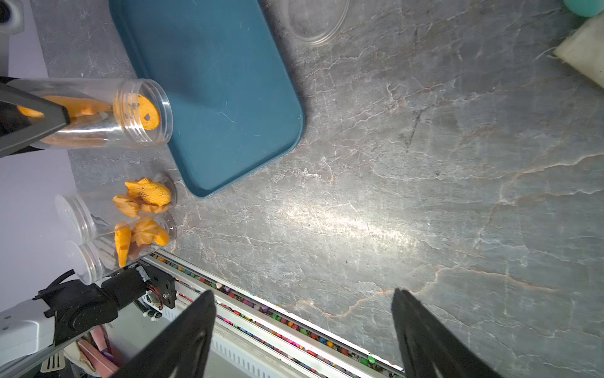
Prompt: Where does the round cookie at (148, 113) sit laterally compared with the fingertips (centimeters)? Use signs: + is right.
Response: -15

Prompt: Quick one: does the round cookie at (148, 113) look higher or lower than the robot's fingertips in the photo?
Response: Higher

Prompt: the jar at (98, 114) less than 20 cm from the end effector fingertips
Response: No

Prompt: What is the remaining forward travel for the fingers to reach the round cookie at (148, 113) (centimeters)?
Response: 15

